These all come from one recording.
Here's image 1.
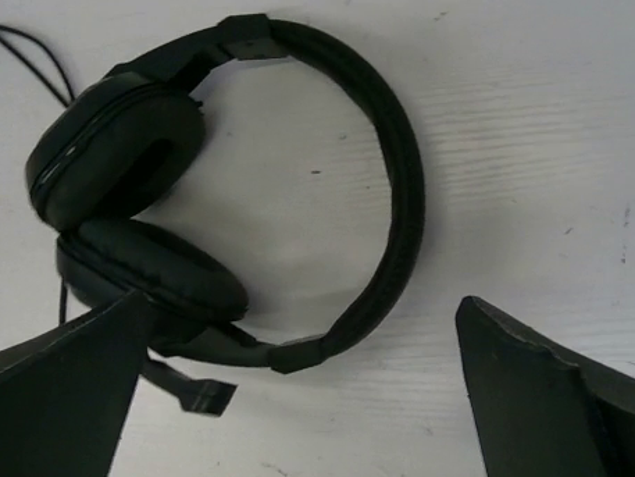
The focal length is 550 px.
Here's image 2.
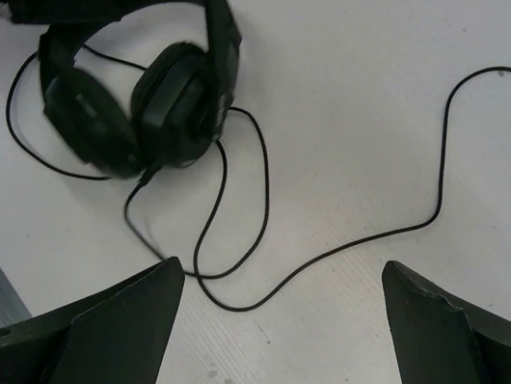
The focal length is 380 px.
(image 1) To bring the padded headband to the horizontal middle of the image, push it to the right.
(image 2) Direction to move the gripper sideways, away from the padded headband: right.
